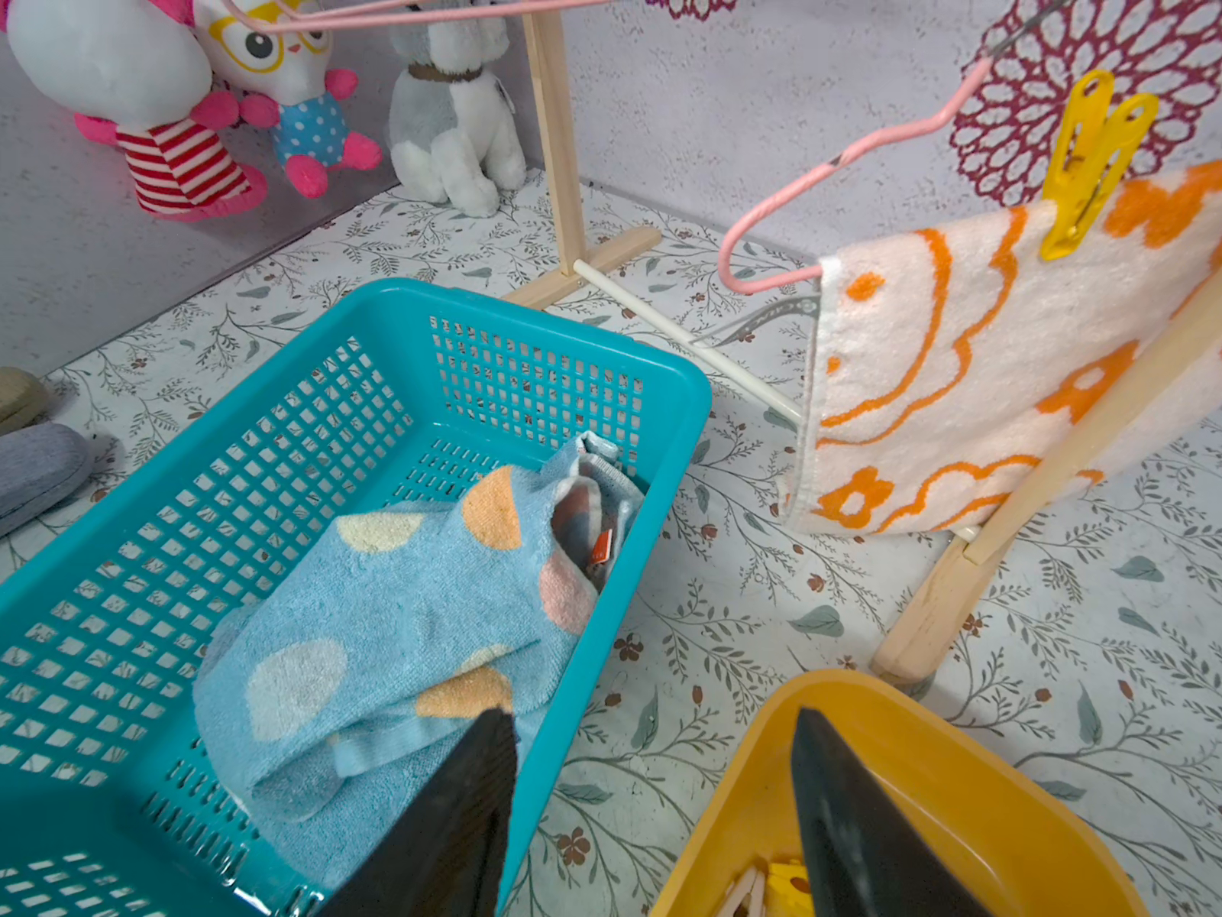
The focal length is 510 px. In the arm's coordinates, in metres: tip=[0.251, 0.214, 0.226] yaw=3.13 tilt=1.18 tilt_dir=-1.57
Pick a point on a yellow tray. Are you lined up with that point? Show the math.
Yellow tray: at (995, 811)
Where the gripper would land if lowered vertically: (666, 860)
Error right in the image ≈ 0.152 m
Error up in the image ≈ 0.015 m
Image right, in the arm's axes = (cos(yaw), sin(yaw)) = (cos(3.13), sin(3.13)) = (-1.000, 0.012)
Image up, in the arm's axes = (-sin(yaw), cos(yaw)) = (-0.012, -1.000)
Move = error right × image right + error up × image up = 0.152 × (-1.000, 0.012) + 0.015 × (-0.012, -1.000) = (-0.152, -0.013) m
Target = tip + move = (0.251, 0.214) + (-0.152, -0.013) = (0.099, 0.201) m
Distance to move = √((-0.152)² + (-0.013)²) = 0.153 m
Lined up (within 0.02 m)? 0.153 ≥ 0.02, so no
